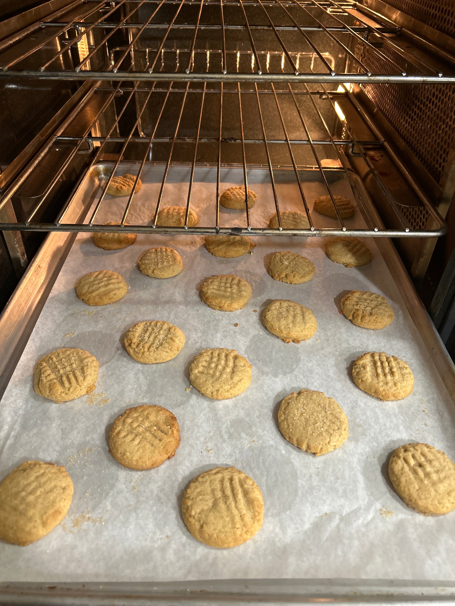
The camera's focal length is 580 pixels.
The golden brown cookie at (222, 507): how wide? Roughly 6cm
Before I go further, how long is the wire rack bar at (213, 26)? Roughly 40cm
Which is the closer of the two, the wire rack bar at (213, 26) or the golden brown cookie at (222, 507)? The golden brown cookie
